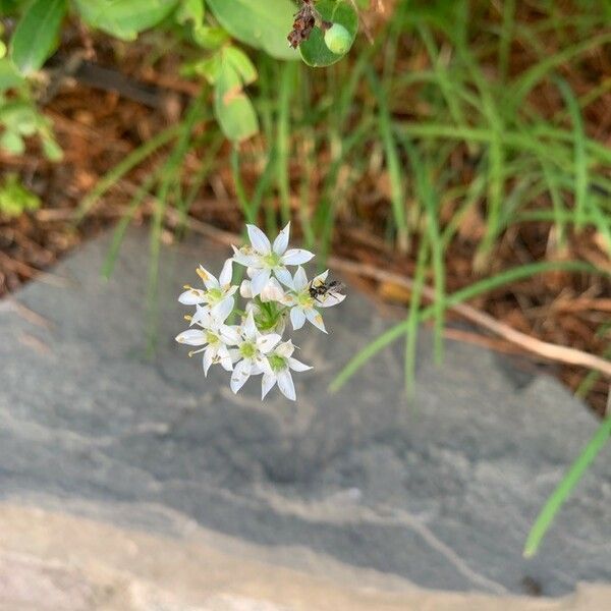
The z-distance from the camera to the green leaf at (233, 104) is thirty centimetres.
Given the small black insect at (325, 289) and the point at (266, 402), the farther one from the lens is the point at (266, 402).
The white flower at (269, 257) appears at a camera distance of twenty-four centimetres.
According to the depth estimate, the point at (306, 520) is thirty-two centimetres from the camera.
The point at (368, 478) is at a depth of thirty-three centimetres.
